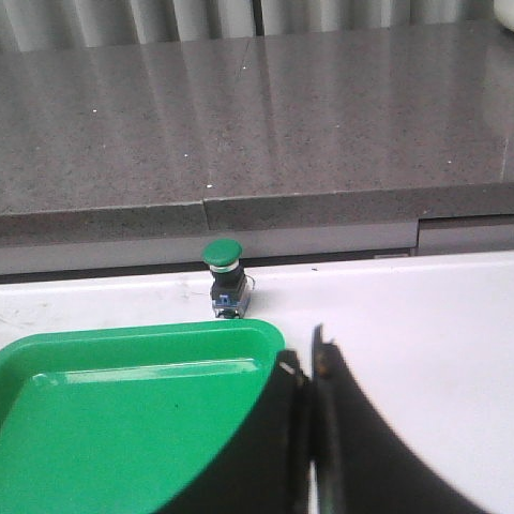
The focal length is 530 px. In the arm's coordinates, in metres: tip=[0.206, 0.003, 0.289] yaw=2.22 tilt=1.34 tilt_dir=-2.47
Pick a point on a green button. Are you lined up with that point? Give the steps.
Green button: at (223, 278)
Spot straight below the gripper: below the picture
Offset right in the picture: about -0.100 m
Offset up in the picture: about 0.318 m
Picture right, in the arm's axes = (cos(yaw), sin(yaw)) = (cos(2.22), sin(2.22)) = (-0.605, 0.797)
Picture up, in the arm's axes = (-sin(yaw), cos(yaw)) = (-0.797, -0.605)
Move = offset right * picture right + offset up * picture up = -0.100 * (-0.605, 0.797) + 0.318 * (-0.797, -0.605) = (-0.193, -0.272) m
New position = tip + move = (0.206, 0.003) + (-0.193, -0.272) = (0.013, -0.269) m
Distance to move = sqrt((-0.193)^2 + (-0.272)^2) = 0.334 m
Lined up (within 0.02 m)? 0.334 >= 0.02, so no
